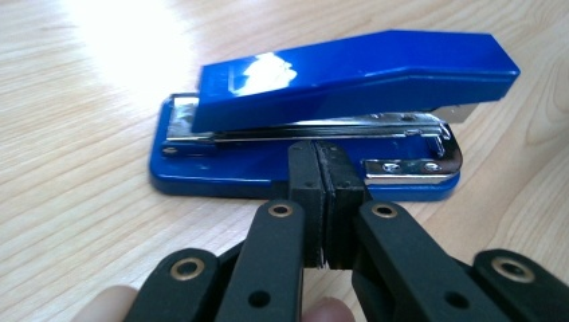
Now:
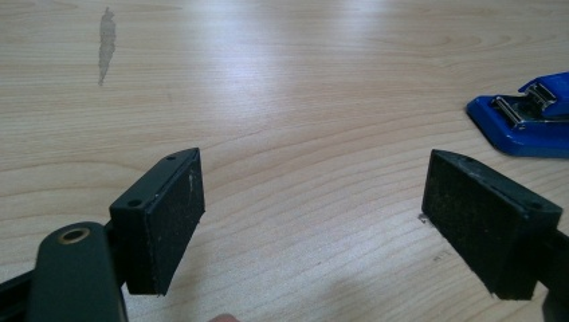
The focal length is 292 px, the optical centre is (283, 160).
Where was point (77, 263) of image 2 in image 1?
on the gripper
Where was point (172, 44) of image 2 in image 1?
out of view
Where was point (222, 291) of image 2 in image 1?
out of view
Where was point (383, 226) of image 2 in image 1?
out of view
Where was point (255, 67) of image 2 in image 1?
out of view
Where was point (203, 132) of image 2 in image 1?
out of view
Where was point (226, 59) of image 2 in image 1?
out of view
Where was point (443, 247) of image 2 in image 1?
out of view
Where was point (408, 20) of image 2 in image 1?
out of view
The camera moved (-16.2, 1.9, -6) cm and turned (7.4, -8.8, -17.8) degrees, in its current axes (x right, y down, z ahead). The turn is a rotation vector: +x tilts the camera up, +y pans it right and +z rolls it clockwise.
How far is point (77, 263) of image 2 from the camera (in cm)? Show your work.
Match in image 1: it moves with the camera, so can't triangulate
Depth ≈ 5.4 cm
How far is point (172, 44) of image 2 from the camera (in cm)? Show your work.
Match in image 1: out of view, so can't triangulate
Depth ≈ 19.7 cm
